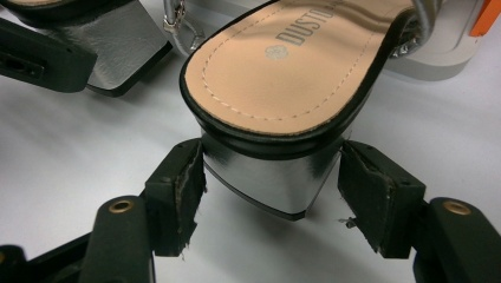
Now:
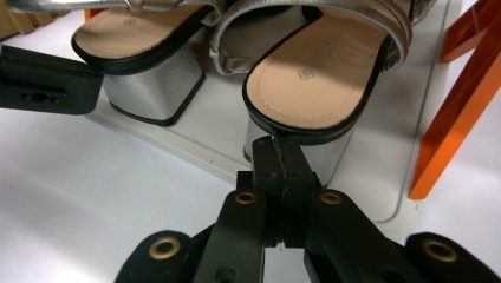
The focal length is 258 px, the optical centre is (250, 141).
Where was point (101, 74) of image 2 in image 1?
moved
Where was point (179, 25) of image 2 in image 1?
out of view
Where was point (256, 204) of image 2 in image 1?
on the gripper
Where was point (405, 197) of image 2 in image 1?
[466, 36]
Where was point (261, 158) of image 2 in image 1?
on the gripper
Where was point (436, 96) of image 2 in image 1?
out of view
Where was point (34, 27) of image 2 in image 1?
out of view
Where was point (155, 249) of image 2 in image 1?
on the gripper
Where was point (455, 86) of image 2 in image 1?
out of view
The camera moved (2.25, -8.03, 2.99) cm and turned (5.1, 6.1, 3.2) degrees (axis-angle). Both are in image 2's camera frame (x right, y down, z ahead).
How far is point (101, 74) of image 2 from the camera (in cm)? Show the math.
Same point in image 1: it moved, so can't triangulate
Depth ≈ 13.4 cm
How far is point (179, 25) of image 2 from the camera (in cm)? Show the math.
Same point in image 1: out of view, so can't triangulate
Depth ≈ 13.6 cm
